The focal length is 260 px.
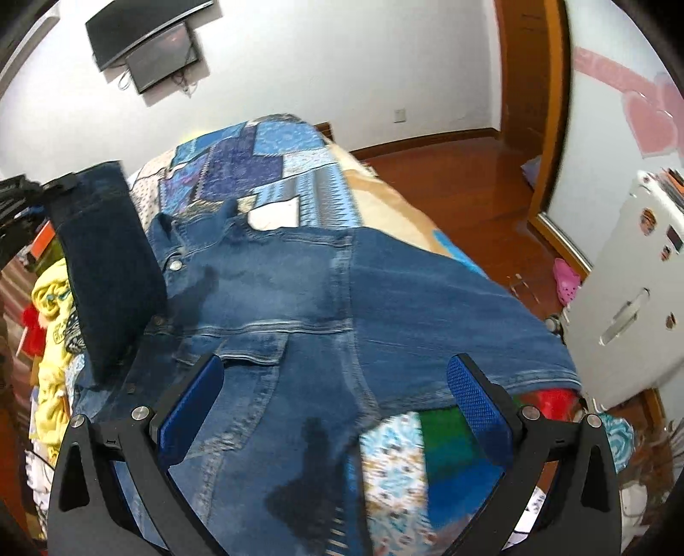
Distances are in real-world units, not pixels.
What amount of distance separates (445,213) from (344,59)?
3.450ft

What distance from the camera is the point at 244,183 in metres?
0.560

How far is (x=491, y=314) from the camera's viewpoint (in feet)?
0.741

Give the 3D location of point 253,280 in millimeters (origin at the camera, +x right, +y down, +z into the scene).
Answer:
(-95, -4, 304)

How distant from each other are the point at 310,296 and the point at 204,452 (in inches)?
6.91

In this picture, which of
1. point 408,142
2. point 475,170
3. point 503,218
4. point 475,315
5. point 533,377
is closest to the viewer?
point 533,377

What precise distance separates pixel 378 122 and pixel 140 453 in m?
1.807

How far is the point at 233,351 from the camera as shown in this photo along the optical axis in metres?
0.231

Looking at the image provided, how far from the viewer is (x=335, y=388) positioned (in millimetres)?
194

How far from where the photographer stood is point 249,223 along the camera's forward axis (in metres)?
0.385

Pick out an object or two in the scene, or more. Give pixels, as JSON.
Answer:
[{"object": "yellow clothes", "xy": [54, 341]}, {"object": "dark screen", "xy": [165, 57]}, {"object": "white fridge", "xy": [632, 295]}]

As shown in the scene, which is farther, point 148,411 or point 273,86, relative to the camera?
point 273,86

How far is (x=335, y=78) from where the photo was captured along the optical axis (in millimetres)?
1182

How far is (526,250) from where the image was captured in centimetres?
88.1

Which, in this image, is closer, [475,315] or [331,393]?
[331,393]

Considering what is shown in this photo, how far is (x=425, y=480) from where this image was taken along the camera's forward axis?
0.459 ft

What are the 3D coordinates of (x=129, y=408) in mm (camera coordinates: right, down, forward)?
(-214, 132, 192)
